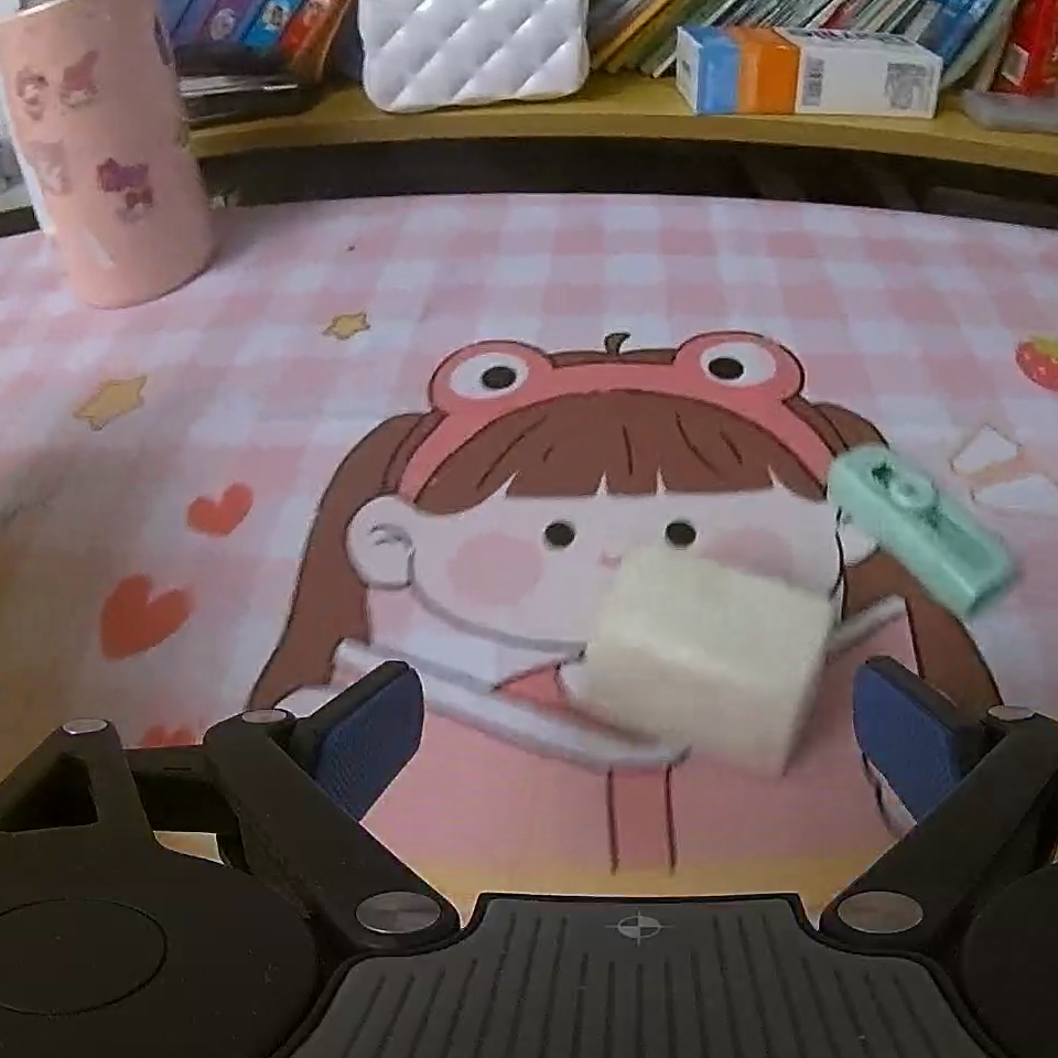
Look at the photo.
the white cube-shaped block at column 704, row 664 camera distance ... 184 millimeters
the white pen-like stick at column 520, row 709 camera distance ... 212 millimeters
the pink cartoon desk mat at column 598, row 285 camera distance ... 364 millimeters
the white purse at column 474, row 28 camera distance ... 394 millimeters
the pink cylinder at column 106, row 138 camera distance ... 301 millimeters
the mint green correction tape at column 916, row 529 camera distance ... 241 millimeters
